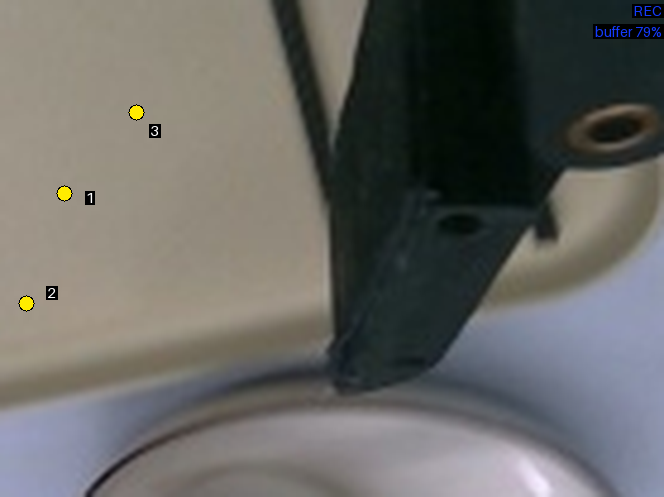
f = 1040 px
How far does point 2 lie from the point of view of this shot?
28.6 centimetres
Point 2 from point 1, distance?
4.4 centimetres
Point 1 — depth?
25.9 centimetres
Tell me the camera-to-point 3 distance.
24.4 centimetres
